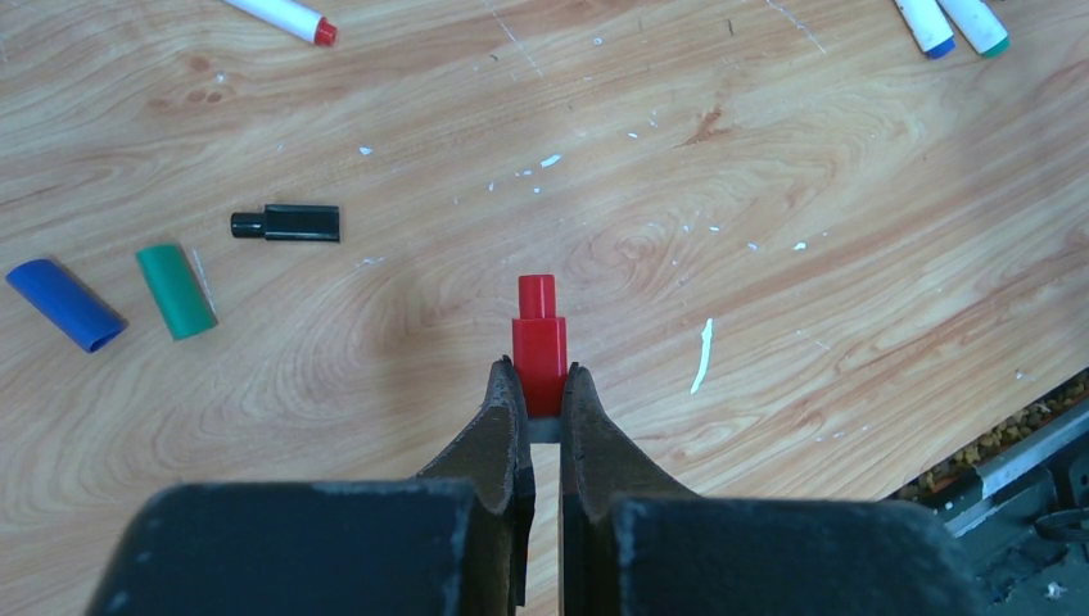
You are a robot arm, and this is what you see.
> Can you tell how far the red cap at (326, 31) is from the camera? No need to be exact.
19 cm.
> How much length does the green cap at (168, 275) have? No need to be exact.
3 cm.
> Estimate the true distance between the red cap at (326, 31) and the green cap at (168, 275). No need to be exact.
10 cm.
